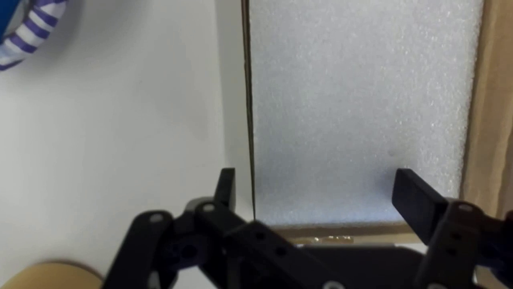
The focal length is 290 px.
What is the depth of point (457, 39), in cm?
18.6
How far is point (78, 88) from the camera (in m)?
0.196
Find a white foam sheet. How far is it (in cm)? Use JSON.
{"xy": [360, 112], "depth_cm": 20.0}
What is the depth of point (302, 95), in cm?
19.7
